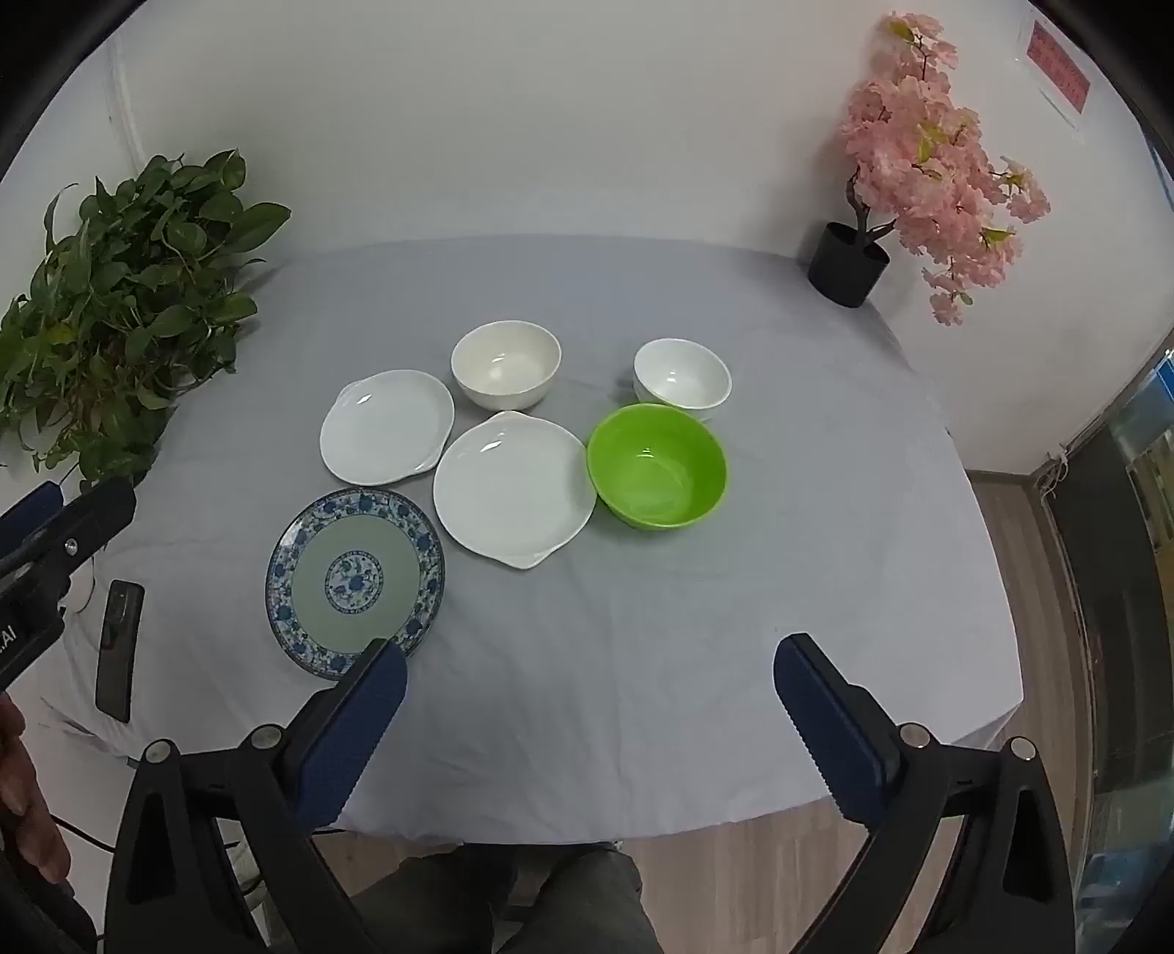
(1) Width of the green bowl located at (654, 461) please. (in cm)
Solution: 12.9 centimetres
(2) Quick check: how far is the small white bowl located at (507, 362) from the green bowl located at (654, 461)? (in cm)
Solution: 20.3 centimetres
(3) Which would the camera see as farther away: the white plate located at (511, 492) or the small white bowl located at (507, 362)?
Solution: the small white bowl
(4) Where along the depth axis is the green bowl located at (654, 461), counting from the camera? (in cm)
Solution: 44.3 centimetres
